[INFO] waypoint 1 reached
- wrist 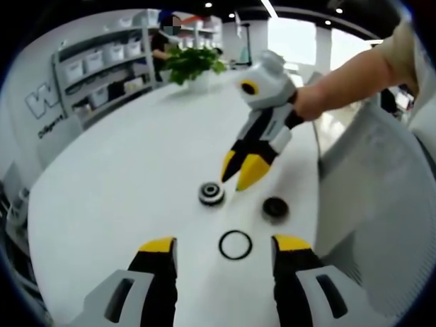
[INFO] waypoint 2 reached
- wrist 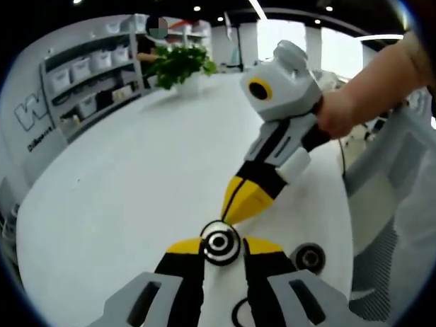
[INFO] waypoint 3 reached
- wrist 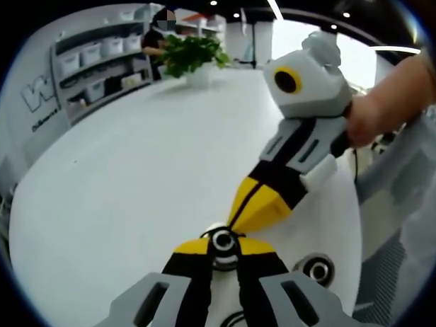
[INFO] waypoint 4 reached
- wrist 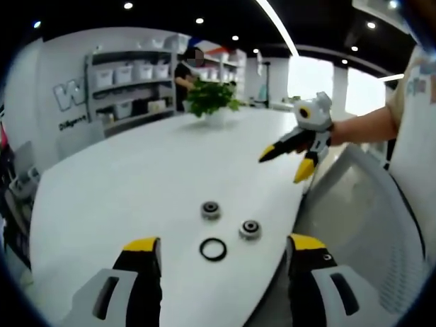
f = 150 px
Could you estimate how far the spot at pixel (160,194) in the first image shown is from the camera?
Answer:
~26.6 centimeters
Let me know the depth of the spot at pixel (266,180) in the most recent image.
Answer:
~41.9 centimeters
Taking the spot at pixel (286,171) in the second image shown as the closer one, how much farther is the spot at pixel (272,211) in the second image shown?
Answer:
~7.2 centimeters
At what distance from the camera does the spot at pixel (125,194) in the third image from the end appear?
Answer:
~23.6 centimeters
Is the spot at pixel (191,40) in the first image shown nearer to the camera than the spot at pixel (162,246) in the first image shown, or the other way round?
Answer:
the spot at pixel (162,246) in the first image shown
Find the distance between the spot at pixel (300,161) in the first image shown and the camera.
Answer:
~30.0 centimeters
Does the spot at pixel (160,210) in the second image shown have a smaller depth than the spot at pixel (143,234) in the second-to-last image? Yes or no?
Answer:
no
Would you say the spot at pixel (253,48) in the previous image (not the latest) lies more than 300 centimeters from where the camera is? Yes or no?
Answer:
no
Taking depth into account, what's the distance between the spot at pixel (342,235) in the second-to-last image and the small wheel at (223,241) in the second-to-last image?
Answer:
~14.6 centimeters
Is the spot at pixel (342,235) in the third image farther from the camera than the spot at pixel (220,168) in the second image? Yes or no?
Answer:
no
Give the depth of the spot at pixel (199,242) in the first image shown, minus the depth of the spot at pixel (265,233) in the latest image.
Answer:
-6.7 centimeters
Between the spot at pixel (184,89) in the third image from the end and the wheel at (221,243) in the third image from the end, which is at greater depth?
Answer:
the spot at pixel (184,89) in the third image from the end
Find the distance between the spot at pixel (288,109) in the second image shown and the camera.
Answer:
~13.3 centimeters
